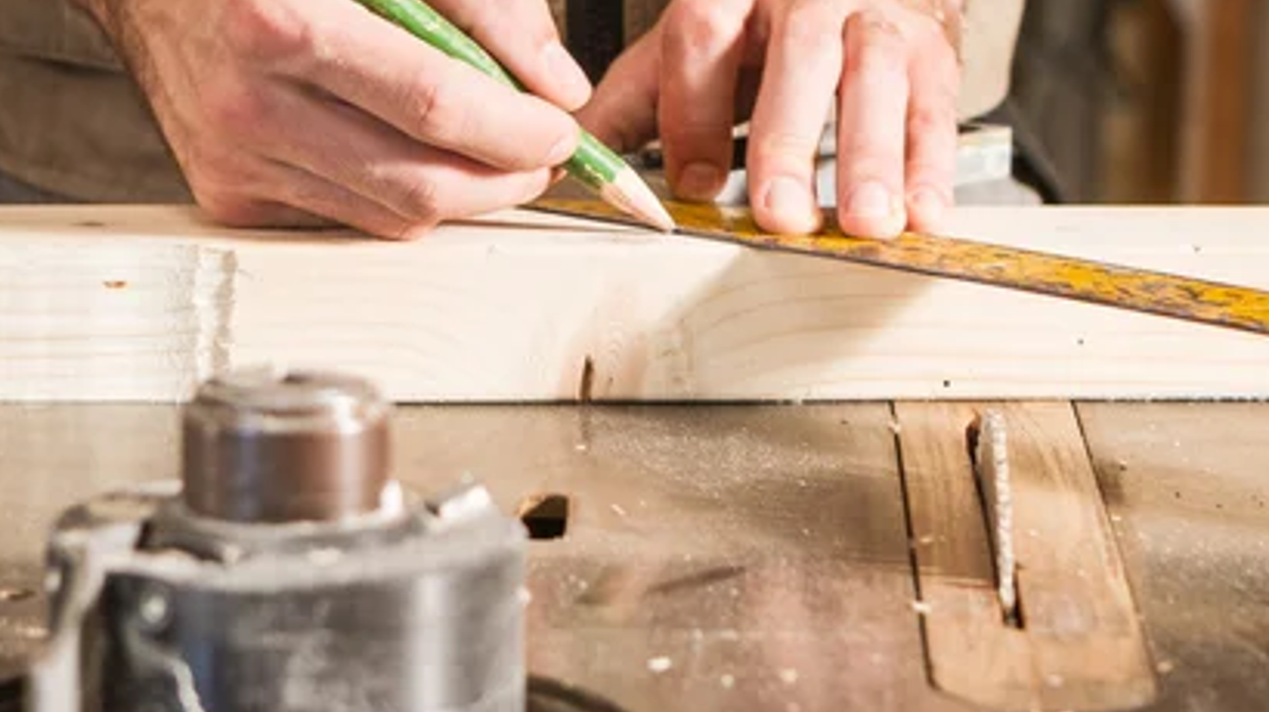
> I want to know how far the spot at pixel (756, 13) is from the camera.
~1217 millimetres
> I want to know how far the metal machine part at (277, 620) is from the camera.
~848 millimetres
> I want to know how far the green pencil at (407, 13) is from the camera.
~1104 millimetres
